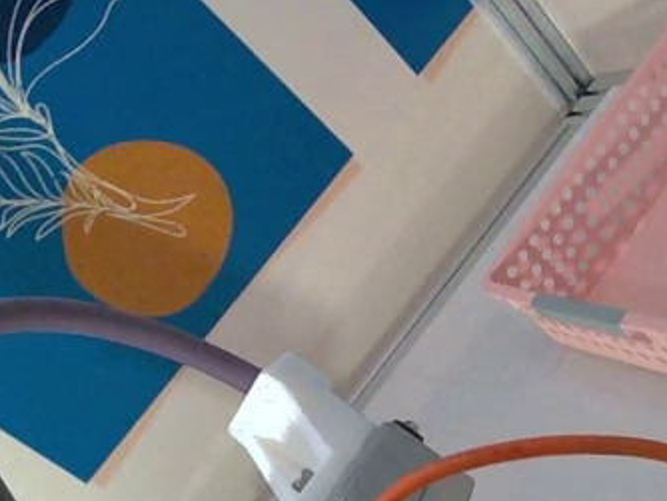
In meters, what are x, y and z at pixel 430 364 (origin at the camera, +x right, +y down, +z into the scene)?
(0.086, 0.102, 0.690)

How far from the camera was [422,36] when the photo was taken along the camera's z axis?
0.82m

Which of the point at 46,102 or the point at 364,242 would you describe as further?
the point at 364,242

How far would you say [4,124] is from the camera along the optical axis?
67.7 cm

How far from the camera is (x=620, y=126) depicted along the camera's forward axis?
0.59 metres

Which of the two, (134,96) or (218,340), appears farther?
(218,340)

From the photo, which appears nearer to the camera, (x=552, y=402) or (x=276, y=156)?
(x=552, y=402)

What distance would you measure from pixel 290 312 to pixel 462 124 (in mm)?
274

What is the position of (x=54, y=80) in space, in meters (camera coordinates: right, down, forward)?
(-0.239, -0.144, 0.689)

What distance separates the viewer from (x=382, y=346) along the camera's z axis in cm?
82.3

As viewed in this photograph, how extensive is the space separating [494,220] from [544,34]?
0.682 ft

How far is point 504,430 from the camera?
1.849 feet

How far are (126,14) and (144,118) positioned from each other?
8.9cm

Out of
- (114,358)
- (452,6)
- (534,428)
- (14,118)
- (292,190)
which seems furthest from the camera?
(452,6)

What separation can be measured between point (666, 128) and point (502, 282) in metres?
0.19

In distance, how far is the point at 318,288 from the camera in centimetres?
80.4

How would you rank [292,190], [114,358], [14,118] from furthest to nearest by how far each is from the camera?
[292,190] → [114,358] → [14,118]

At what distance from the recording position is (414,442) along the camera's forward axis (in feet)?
0.52

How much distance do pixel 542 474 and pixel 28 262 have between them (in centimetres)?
46.6

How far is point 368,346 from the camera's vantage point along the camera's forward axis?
83.3cm

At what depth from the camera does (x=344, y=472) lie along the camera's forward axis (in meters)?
0.14

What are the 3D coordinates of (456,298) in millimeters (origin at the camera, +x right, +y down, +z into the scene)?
(115, 46, 735)

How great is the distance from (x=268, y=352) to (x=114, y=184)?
220mm
